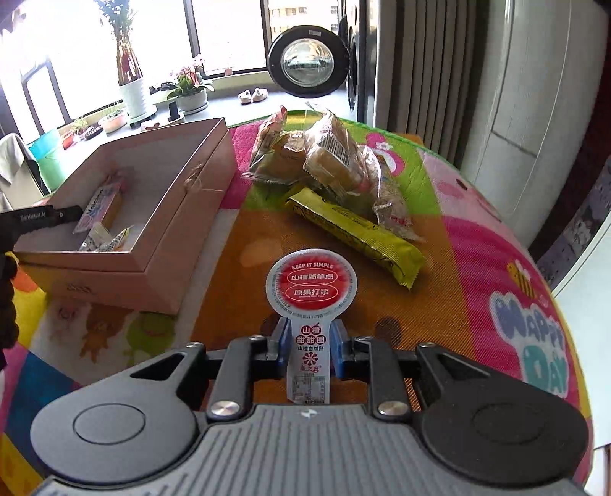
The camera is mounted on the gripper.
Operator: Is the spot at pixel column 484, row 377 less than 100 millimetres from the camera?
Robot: Yep
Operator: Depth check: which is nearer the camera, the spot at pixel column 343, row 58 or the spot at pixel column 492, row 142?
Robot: The spot at pixel column 492, row 142
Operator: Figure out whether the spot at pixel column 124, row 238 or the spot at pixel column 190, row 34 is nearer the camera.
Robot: The spot at pixel column 124, row 238
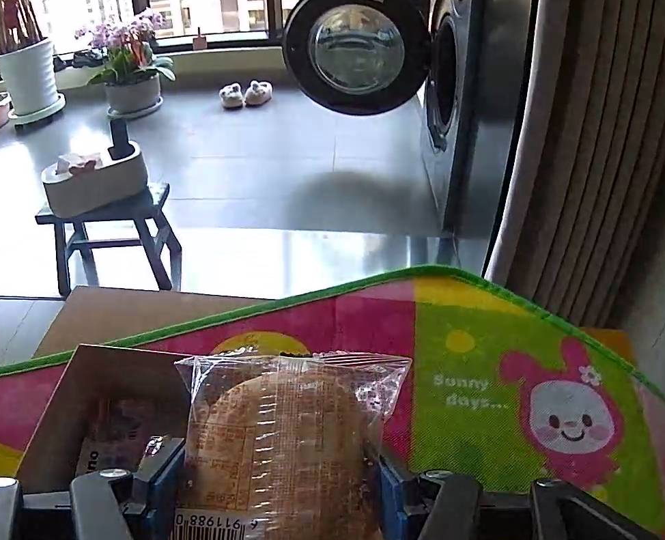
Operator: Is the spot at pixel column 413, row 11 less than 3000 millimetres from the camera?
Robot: Yep
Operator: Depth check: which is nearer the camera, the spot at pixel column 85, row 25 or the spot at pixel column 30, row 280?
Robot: The spot at pixel column 30, row 280
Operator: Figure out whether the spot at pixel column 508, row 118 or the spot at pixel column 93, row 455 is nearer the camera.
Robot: The spot at pixel column 93, row 455
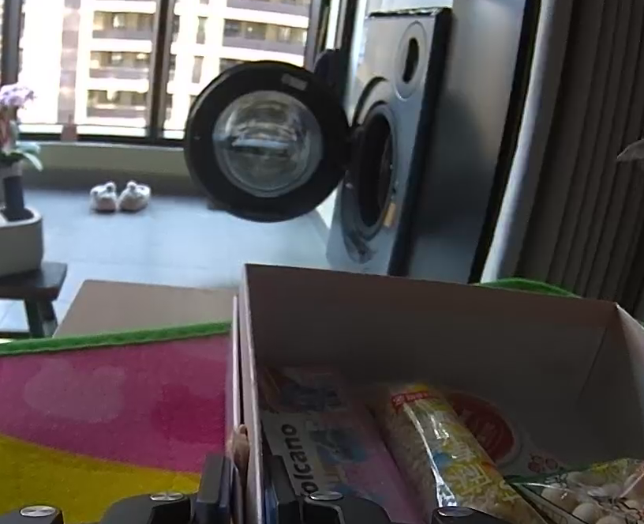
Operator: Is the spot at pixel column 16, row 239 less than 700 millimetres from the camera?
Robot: Nope
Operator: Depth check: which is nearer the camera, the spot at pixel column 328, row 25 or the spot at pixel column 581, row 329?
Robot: The spot at pixel column 581, row 329
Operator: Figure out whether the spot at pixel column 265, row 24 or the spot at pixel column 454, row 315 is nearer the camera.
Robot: The spot at pixel column 454, row 315
